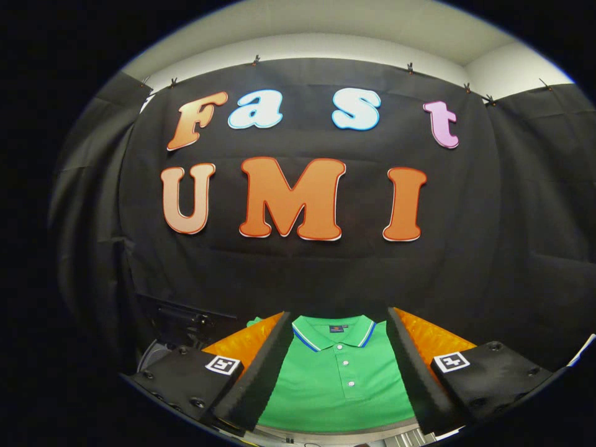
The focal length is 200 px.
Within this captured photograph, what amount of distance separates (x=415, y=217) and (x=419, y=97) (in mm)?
702

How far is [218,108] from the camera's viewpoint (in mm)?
735

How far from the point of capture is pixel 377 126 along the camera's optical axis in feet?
2.258

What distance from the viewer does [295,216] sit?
752 millimetres

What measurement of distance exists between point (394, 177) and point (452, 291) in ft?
2.307

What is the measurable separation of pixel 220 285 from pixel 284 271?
1.036 ft

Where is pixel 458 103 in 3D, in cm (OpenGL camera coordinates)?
(81.1, 78.8, -61.3)

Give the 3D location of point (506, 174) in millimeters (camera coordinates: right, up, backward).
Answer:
(1039, 310, -557)

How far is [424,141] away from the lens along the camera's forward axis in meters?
0.671

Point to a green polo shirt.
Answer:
(338, 385)

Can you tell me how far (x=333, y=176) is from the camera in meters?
0.725

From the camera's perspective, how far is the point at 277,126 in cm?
72.7

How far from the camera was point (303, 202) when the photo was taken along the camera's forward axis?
2.441 feet

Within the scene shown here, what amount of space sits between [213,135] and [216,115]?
0.412ft

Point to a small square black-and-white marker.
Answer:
[223, 364]

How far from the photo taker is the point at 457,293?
27.54 inches
